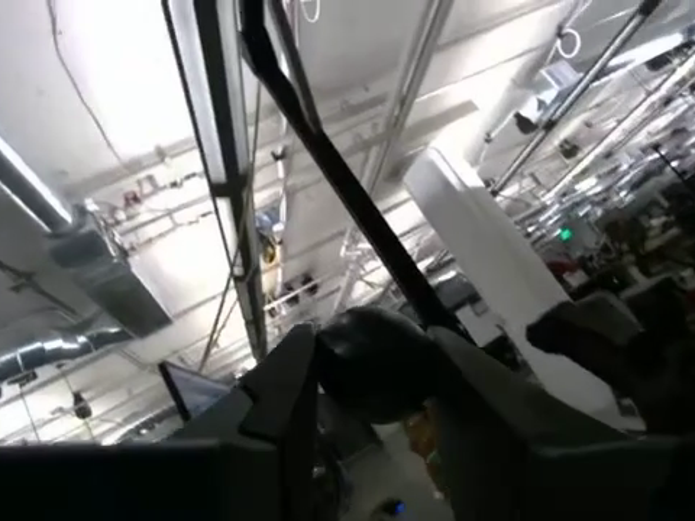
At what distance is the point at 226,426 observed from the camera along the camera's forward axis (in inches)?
2.42

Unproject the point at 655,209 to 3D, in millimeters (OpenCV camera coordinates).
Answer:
(2583, -432, 4031)

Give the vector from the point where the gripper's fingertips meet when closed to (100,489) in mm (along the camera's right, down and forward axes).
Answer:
(-24, -3, -75)

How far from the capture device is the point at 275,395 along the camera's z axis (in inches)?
2.80

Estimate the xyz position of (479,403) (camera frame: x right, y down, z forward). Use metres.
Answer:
(0.021, 0.023, 0.075)

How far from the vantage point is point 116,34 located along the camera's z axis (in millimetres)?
1388

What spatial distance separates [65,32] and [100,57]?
0.120m

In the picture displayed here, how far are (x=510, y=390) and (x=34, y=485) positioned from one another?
6.4 cm

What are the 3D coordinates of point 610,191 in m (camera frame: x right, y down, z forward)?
(2.343, -0.614, 4.274)

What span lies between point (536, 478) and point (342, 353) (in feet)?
0.138

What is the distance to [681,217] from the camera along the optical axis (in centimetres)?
391.1

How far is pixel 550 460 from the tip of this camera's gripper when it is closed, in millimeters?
56

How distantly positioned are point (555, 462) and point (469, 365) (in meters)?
0.029

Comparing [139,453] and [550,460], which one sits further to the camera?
[550,460]

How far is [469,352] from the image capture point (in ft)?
0.299

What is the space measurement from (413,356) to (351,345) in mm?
13

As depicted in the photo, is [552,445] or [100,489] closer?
[100,489]

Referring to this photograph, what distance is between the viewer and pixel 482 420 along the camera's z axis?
2.97 inches

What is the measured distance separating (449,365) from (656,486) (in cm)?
4.7

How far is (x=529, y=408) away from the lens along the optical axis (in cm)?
6.8

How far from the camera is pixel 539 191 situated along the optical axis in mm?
4166

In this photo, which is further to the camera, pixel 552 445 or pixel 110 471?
pixel 552 445

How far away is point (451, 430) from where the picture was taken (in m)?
0.090
